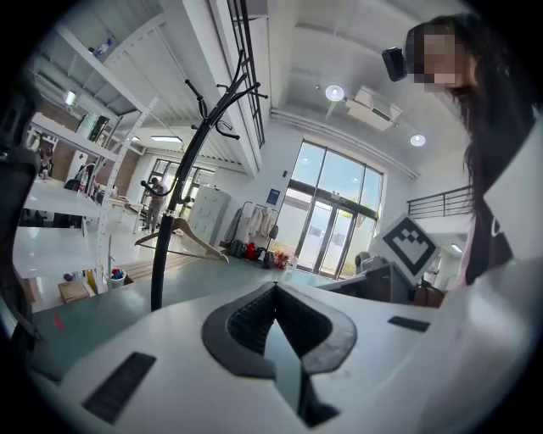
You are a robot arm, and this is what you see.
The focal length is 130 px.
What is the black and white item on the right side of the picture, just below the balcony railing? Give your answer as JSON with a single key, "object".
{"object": "square marker tag with a black and white pattern"}

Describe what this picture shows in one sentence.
A fisheye view from a gripper with dark jaws shows a bright, high-ceilinged workspace with a black coat stand and a wooden hanger, tall glass doors at the back, and a person with long dark hair standing on the right.

How far away from the viewer does the point at 282,253 sit? No need to be exact. Spell it out.
Three hundred fifty-six centimetres

How far back from the lens is the rack at 161,254? No need to be exact. Spell it out.
Thirty-nine centimetres

Estimate the camera's range to the point at 276,172. No need to be exact. Spell it out.
Three hundred eighty-six centimetres

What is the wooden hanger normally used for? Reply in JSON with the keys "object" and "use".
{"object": "wooden hanger", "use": "hanging up clothes"}

